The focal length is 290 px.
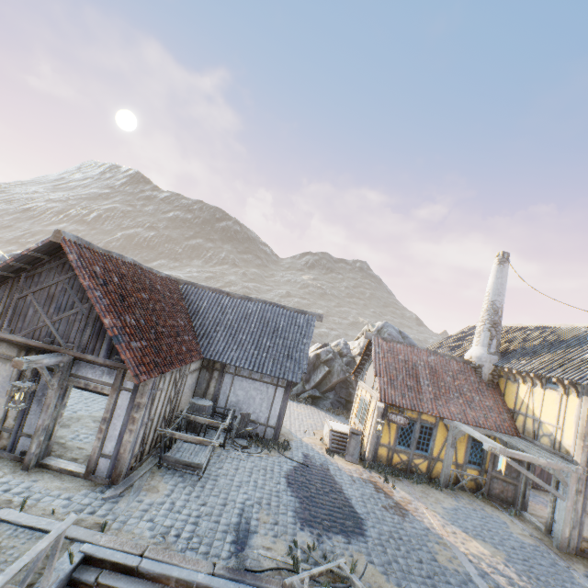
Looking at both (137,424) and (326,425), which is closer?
(137,424)

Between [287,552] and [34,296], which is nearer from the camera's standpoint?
[287,552]

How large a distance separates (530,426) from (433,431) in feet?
13.2

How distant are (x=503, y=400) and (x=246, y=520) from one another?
13492 millimetres

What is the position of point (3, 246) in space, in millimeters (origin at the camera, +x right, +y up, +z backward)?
(-70780, 11517, -71562)

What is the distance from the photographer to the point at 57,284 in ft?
26.1

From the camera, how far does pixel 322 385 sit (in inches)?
878

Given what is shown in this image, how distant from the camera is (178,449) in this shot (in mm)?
10117

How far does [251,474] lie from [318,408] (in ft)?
38.1

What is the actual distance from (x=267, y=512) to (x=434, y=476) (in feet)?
29.4

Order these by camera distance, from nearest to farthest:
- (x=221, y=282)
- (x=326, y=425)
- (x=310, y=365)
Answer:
1. (x=326, y=425)
2. (x=310, y=365)
3. (x=221, y=282)

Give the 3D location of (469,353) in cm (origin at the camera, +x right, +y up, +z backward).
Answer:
(963, -326, -1617)

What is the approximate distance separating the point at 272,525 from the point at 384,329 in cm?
1788

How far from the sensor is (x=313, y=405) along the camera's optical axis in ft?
70.2

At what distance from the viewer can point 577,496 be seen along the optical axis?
10.4 metres

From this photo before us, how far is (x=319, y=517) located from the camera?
8602 mm

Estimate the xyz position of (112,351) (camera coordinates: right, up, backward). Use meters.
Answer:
(-4.81, -1.52, -7.80)

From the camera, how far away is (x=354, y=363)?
903 inches

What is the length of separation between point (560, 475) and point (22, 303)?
59.5 ft

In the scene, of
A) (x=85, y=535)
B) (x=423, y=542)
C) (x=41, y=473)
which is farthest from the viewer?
(x=423, y=542)

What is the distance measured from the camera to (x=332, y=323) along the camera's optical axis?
75.8 meters

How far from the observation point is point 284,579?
6203 mm
